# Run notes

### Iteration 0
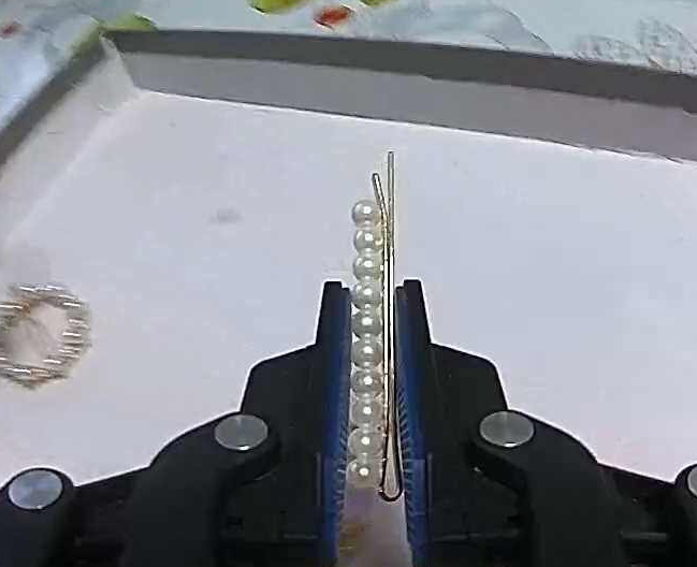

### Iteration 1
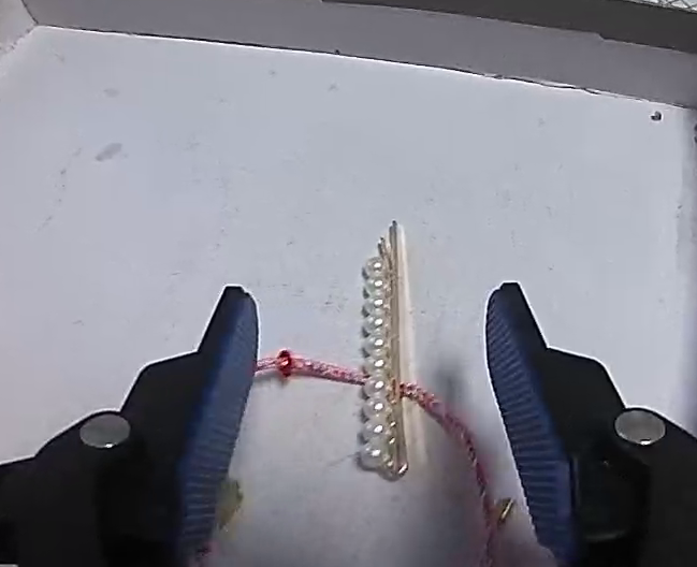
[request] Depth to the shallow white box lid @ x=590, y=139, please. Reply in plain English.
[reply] The camera sees the shallow white box lid @ x=590, y=139 at a depth of 18.0 cm.
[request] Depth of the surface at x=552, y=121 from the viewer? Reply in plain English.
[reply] The distance between the lens and the surface at x=552, y=121 is 18.6 cm.
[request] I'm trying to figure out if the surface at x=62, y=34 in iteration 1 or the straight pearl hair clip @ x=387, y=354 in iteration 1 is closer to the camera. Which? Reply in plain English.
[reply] Of the surface at x=62, y=34 in iteration 1 and the straight pearl hair clip @ x=387, y=354 in iteration 1, the shallower in depth is the straight pearl hair clip @ x=387, y=354 in iteration 1.
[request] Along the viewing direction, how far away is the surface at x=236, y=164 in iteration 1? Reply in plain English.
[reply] Measured from the camera, the surface at x=236, y=164 in iteration 1 is 19.9 cm away.
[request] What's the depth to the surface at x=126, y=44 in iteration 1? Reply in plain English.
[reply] Looking through the camera, the surface at x=126, y=44 in iteration 1 is about 23.9 cm away.
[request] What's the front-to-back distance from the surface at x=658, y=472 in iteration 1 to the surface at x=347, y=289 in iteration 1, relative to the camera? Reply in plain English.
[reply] Compared with the surface at x=658, y=472 in iteration 1, the surface at x=347, y=289 in iteration 1 is farther from the lens by 9.9 cm.
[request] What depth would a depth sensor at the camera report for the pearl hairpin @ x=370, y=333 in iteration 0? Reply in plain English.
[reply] From the lens, the pearl hairpin @ x=370, y=333 in iteration 0 is about 11.3 cm away.
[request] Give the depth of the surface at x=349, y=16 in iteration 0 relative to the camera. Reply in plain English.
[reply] In camera coordinates, the surface at x=349, y=16 in iteration 0 has a depth of 29.6 cm.
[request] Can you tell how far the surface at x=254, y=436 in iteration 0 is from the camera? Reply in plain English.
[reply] Relative to the camera, the surface at x=254, y=436 in iteration 0 sits at a depth of 8.4 cm.
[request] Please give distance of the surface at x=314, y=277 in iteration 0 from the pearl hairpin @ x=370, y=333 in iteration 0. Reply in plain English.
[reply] The segment joining the surface at x=314, y=277 in iteration 0 and the pearl hairpin @ x=370, y=333 in iteration 0 has a length of 9.9 cm.
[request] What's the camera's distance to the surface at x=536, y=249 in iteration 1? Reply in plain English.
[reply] Measured from the camera, the surface at x=536, y=249 in iteration 1 is 16.8 cm away.
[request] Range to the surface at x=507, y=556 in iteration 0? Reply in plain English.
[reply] From where the picture was taken, the surface at x=507, y=556 in iteration 0 is about 7.4 cm away.
